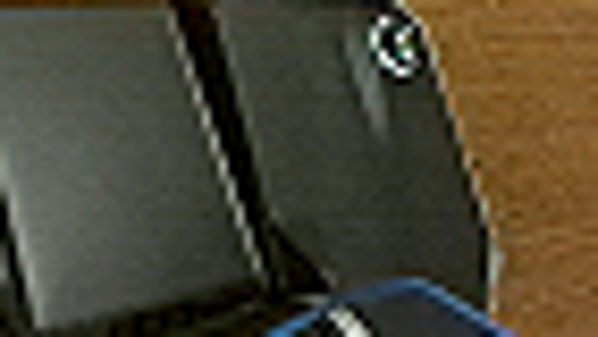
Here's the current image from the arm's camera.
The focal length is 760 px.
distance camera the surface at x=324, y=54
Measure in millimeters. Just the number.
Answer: 644
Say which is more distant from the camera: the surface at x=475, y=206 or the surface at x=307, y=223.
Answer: surface at x=475, y=206
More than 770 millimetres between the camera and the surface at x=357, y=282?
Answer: no
